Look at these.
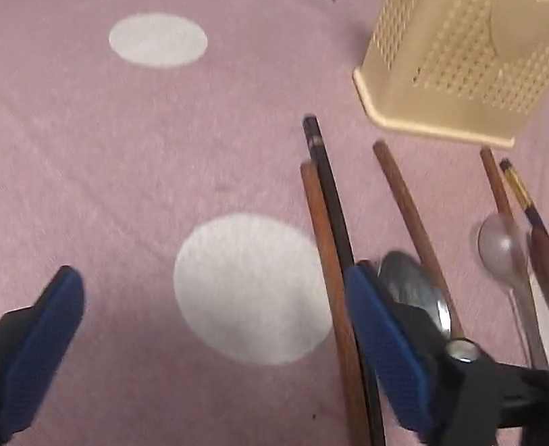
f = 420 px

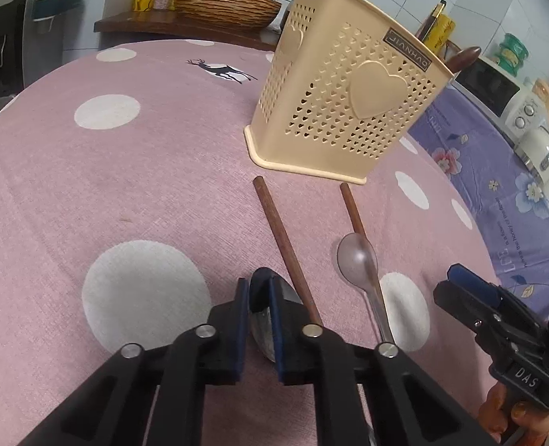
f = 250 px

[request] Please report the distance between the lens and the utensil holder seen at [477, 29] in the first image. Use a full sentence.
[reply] The camera's distance to the utensil holder seen at [477, 29] in the first image comes out to 19.4 cm.
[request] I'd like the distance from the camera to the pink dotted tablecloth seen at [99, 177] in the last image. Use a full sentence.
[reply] From where the picture was taken, the pink dotted tablecloth seen at [99, 177] in the last image is about 13.4 cm away.
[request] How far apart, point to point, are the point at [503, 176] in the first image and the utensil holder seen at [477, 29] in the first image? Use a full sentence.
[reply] The distance from the point at [503, 176] in the first image to the utensil holder seen at [477, 29] in the first image is 10.9 cm.
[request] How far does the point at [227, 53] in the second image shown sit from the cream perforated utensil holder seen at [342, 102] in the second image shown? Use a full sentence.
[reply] Measured in 3D, the distance from the cream perforated utensil holder seen at [342, 102] in the second image shown to the point at [227, 53] in the second image shown is 35.5 cm.
